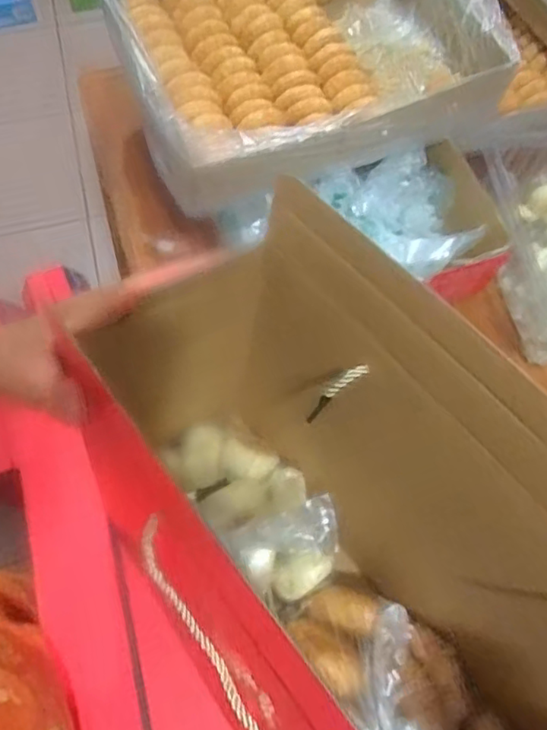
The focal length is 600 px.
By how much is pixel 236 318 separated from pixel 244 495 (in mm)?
143

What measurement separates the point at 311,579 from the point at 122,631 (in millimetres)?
167

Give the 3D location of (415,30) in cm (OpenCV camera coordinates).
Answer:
(20.8, -48.6, 80.9)

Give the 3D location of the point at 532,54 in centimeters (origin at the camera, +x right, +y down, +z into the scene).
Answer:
(42.6, -51.0, 92.2)

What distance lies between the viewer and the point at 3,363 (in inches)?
12.31

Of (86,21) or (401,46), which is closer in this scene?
(401,46)

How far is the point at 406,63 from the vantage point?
0.815 m

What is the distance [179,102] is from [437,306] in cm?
51.8

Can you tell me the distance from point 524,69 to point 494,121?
0.434 ft

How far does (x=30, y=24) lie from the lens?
184.4cm

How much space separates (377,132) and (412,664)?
531 mm

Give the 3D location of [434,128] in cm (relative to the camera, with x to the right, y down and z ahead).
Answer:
(20.9, -30.8, 74.3)

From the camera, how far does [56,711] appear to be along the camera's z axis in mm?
422

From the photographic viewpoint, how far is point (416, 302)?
29.9 centimetres

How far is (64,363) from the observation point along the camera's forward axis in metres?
0.297

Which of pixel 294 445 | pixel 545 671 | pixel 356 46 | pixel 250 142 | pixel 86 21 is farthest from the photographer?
pixel 86 21

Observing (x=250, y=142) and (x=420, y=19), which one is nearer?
(x=250, y=142)

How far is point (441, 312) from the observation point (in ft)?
0.955

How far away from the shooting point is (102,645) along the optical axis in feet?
1.720

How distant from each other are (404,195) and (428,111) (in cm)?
10.5

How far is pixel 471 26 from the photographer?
724 mm

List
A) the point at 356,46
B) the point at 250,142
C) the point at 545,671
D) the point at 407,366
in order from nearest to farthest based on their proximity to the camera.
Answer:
the point at 407,366 → the point at 545,671 → the point at 250,142 → the point at 356,46

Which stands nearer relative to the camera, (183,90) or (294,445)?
(294,445)
